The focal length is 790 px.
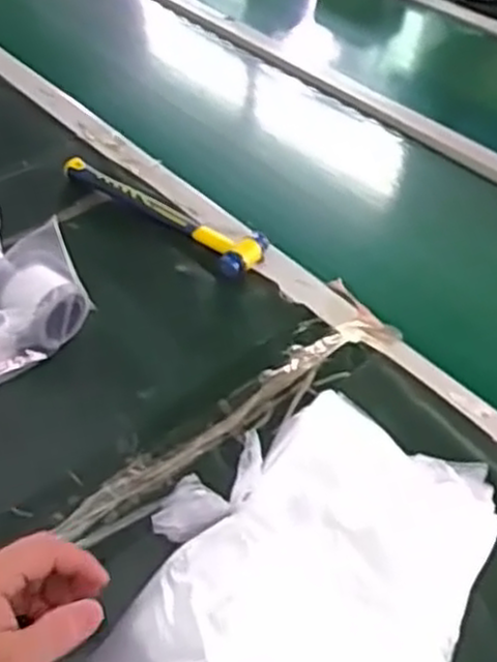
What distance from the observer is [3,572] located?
464mm

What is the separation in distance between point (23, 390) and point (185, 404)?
135 mm

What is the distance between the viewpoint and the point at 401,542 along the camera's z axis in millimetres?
525

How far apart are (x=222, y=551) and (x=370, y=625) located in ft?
0.306

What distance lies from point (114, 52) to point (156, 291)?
115.9cm

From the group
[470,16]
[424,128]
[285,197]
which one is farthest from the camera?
[285,197]

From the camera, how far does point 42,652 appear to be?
454 mm

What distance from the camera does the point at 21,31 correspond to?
169.8 cm

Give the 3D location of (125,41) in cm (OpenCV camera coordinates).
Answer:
(-27.3, -64.6, 167.5)

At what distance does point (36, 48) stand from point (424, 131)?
3.582ft

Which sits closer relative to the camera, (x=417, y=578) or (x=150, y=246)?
(x=417, y=578)

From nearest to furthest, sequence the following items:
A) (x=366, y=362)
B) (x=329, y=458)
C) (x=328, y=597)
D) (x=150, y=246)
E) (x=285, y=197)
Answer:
(x=328, y=597), (x=329, y=458), (x=366, y=362), (x=150, y=246), (x=285, y=197)

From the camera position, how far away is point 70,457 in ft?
1.978

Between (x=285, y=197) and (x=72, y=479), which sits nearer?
(x=72, y=479)

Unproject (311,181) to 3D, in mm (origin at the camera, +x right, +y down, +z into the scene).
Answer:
(156, -379, 1975)

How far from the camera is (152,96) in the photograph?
181.9cm

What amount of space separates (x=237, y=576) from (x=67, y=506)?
0.480 feet

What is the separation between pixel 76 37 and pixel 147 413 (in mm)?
1306

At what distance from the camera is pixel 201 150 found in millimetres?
1904

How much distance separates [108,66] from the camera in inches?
68.38

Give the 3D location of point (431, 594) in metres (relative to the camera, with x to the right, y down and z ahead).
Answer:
(0.108, 0.156, 0.518)

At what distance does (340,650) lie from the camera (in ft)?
1.568

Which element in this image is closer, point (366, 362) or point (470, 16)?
point (366, 362)
